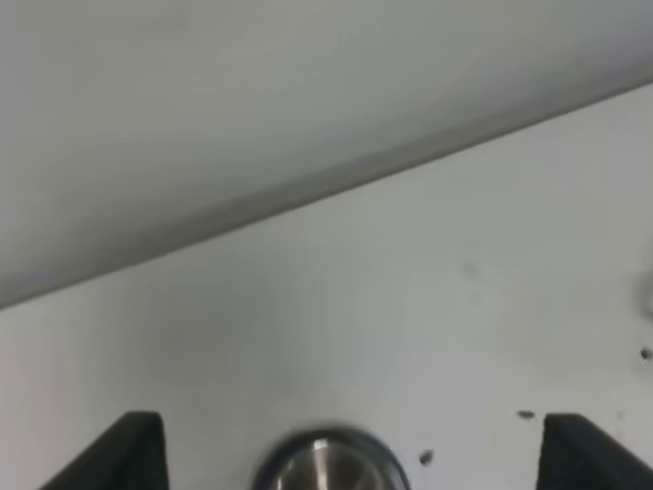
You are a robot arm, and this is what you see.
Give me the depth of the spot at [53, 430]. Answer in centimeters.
roughly 45.0 cm
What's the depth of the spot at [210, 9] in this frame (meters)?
roughly 0.438 m
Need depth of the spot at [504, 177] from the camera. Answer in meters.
roughly 0.570 m
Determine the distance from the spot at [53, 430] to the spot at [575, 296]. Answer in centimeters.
roughly 34.9 cm
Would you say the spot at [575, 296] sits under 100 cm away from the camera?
yes
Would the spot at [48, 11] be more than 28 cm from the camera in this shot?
yes
